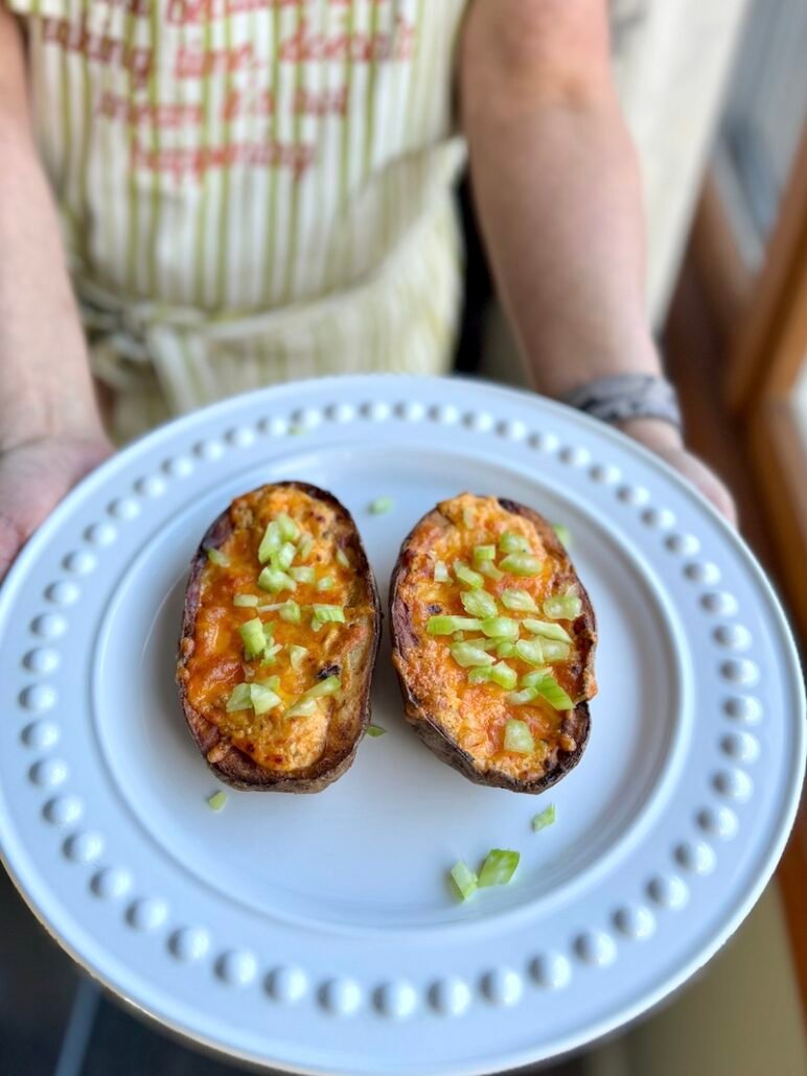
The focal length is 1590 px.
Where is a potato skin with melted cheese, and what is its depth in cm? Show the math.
Position in the image: (325, 656)
Edge pixels: (271, 790), (286, 482)
Span in pixels = sqrt((286 - 271)**2 + (790 - 482)**2) = 308 px
Physical span ~ 10.8 cm
Distance from the camera = focal length * physical span / span in pixels = 1590 * 10.8 / 308 = 55.8 cm
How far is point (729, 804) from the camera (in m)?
0.537
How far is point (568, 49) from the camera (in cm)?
74.5
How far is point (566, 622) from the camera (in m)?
0.572
